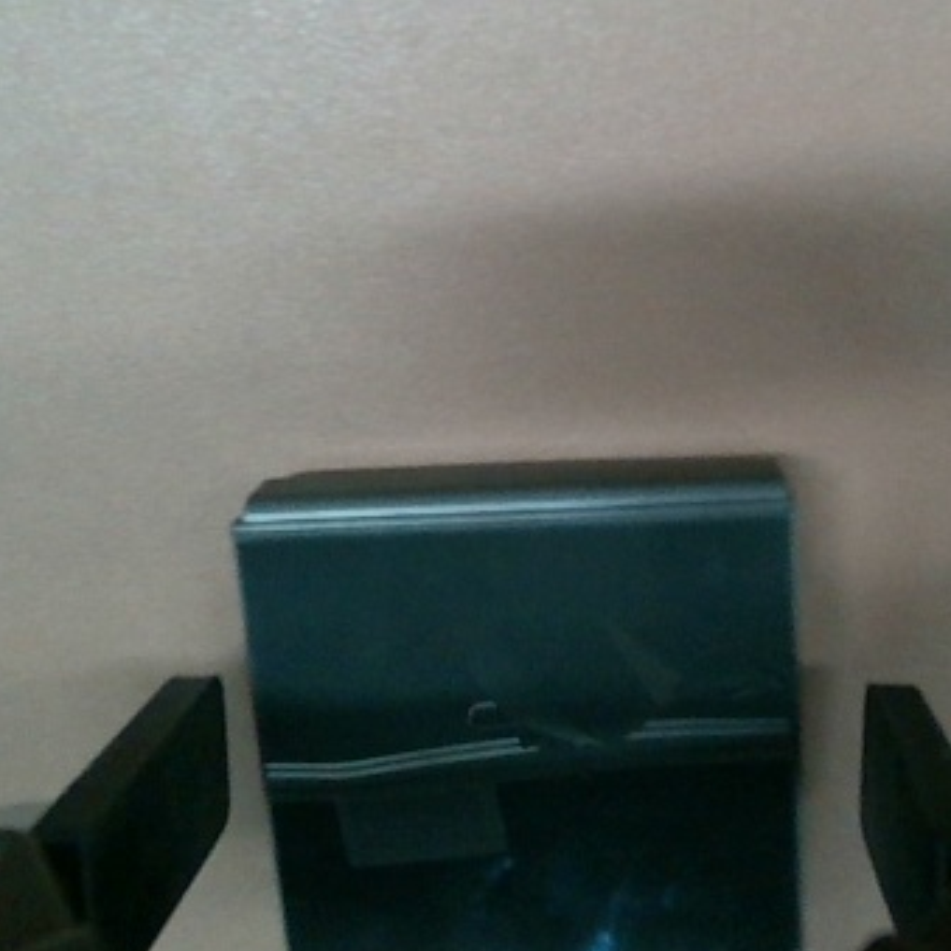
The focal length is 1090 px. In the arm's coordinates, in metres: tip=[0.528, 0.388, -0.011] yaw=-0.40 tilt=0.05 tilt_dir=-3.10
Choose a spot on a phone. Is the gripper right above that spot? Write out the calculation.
Phone: at (523, 719)
Spot straight below the gripper: (555, 710)
Offset right in the image ≈ -0.002 m
Offset up in the image ≈ 0.010 m
Image right, in the arm's axes = (cos(yaw), sin(yaw)) = (cos(-0.40), sin(-0.40)) = (0.921, -0.389)
Image up, in the arm's axes = (-sin(yaw), cos(yaw)) = (0.389, 0.921)
Move = offset right × image right + offset up × image up = -0.002 × (0.921, -0.389) + 0.010 × (0.389, 0.921) = (0.002, 0.010) m
New position = tip + move = (0.528, 0.388) + (0.002, 0.010) = (0.530, 0.398) m
Length of the move = √(0.002² + 0.010²) = 0.010 m
Lined up (within 0.02 m)? 0.010 < 0.02, so yes
